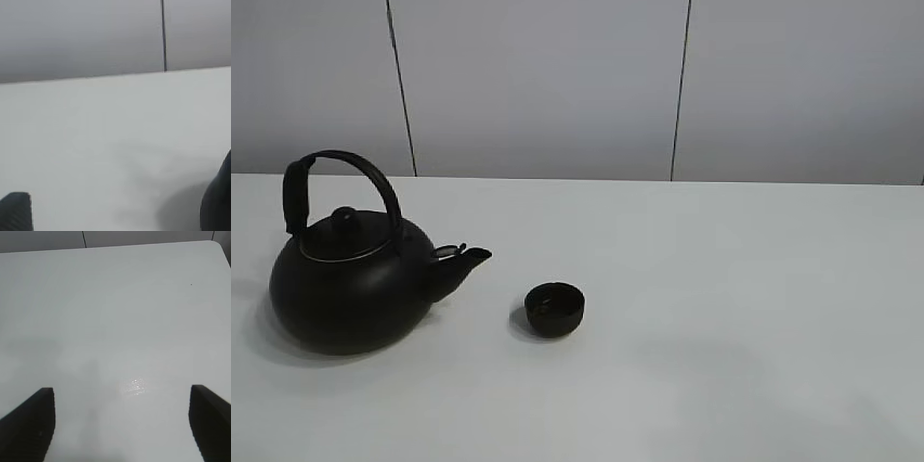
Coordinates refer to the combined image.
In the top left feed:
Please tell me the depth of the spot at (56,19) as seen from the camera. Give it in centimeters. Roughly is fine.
72 cm
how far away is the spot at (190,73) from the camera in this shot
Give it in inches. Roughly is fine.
25 in
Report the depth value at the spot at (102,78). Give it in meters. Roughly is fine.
0.66 m
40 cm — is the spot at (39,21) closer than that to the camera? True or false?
False
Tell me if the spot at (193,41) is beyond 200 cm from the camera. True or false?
False
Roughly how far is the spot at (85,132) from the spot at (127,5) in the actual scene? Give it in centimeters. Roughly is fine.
23 cm
